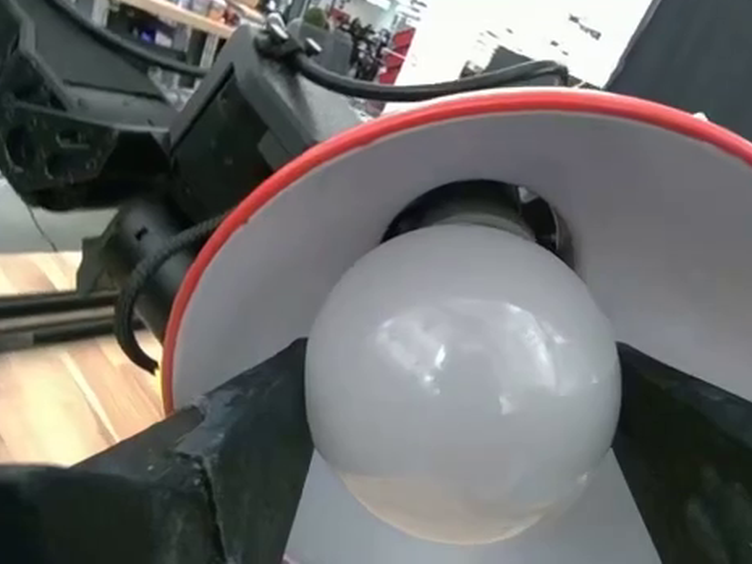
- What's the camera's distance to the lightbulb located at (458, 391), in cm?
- 8.2 cm
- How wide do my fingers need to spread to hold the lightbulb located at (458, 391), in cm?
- 5.5 cm
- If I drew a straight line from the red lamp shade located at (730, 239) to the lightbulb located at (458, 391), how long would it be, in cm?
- 6.5 cm
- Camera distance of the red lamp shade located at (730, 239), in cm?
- 10.3 cm
